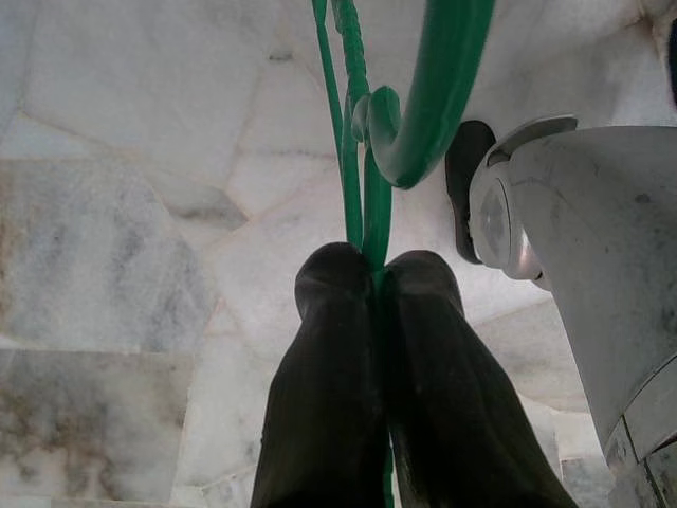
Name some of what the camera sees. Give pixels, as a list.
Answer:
- thin green wire hanger [365, 159]

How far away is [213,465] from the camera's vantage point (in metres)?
0.77

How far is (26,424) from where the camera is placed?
30.57 inches

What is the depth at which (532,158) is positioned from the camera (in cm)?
24.3

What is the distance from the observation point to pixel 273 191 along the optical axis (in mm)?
618

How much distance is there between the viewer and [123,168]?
629 mm

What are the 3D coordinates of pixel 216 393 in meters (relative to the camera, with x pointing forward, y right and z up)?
(0.727, -0.208, -0.231)

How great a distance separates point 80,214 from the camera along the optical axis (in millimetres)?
658

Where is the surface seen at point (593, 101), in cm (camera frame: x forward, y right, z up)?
(54.6, 32.7, 20.0)

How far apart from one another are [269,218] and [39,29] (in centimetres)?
40.1

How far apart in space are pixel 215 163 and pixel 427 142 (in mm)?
590

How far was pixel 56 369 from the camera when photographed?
29.15 inches

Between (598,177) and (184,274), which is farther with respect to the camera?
(184,274)

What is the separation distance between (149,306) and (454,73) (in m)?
0.71

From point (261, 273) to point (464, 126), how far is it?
359 millimetres

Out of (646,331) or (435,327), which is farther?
(646,331)

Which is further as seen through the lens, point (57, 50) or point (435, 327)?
point (57, 50)

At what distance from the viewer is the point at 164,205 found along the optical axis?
0.64 metres
